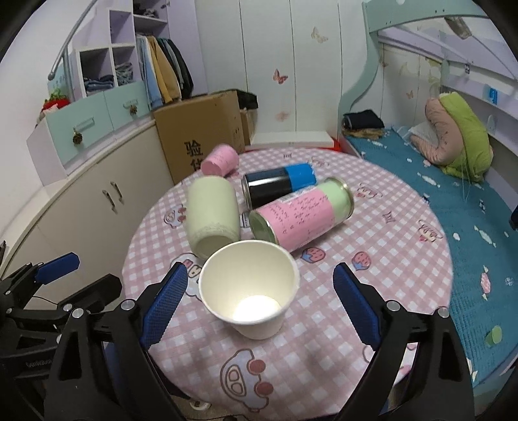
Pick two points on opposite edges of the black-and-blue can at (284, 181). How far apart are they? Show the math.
True span ~ 11.3 cm
Endpoints: (243, 193), (314, 173)
Span in pixels = sqrt((314 - 243)**2 + (193 - 173)**2) = 74 px
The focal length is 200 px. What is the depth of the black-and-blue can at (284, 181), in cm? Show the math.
Depth = focal length * true span / span in pixels = 200 * 11.3 / 74 = 30.5 cm
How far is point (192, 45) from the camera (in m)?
1.131
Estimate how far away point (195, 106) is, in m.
0.902
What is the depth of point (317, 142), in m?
1.373
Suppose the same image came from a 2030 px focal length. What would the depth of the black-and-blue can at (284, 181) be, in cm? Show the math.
Depth = focal length * true span / span in pixels = 2030 * 11.3 / 74 = 310.0 cm
